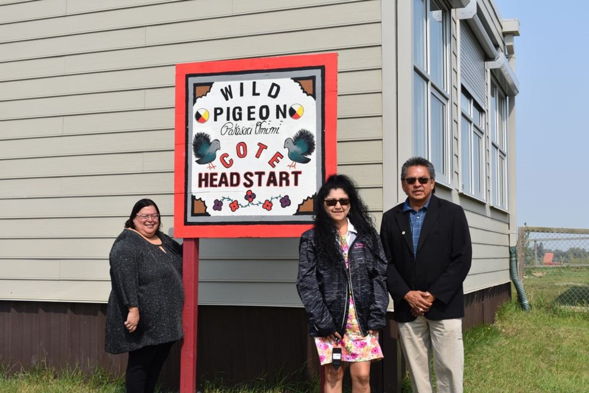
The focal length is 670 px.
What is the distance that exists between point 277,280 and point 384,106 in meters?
1.71

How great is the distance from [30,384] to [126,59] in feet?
10.3

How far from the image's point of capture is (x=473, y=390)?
5629mm

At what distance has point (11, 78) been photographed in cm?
677

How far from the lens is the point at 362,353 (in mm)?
3996

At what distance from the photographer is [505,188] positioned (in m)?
11.5

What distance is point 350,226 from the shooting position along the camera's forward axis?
4.15m

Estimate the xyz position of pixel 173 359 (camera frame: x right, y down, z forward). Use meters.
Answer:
(-1.09, 1.47, 6.01)

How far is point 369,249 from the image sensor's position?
4.10 m

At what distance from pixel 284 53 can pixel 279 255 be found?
1746 millimetres

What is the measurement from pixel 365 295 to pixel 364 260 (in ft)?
0.68

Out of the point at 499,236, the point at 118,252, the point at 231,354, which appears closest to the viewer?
the point at 118,252

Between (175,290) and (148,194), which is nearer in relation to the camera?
(175,290)

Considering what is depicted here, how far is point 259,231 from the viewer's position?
4.88m

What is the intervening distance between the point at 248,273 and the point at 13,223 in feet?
8.55

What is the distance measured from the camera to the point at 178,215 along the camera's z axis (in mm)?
5074

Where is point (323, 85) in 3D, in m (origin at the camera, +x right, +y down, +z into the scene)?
(0.21, -0.80, 4.80)

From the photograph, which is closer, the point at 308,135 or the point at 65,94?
the point at 308,135

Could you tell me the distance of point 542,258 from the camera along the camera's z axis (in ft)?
43.1

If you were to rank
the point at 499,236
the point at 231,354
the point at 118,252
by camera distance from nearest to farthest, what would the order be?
the point at 118,252, the point at 231,354, the point at 499,236

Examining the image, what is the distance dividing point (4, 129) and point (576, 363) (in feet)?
20.8

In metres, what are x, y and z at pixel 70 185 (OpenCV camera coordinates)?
(-2.16, -0.10, 6.43)

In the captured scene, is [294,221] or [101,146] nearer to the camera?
[294,221]
